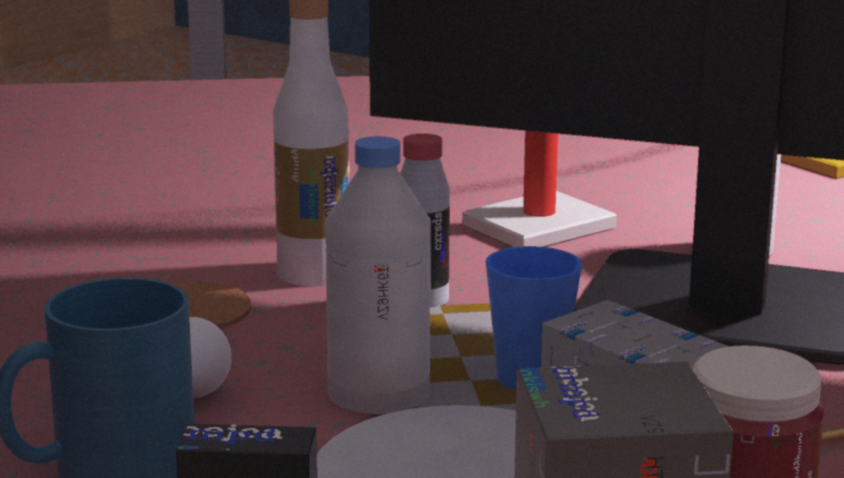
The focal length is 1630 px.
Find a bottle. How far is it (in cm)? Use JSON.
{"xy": [378, 287], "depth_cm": 105.9}
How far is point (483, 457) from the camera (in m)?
1.022
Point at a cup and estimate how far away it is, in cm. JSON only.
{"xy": [527, 302], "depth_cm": 109.3}
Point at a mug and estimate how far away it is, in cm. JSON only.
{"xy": [110, 379], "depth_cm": 94.7}
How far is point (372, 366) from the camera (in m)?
1.078
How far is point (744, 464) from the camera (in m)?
0.789
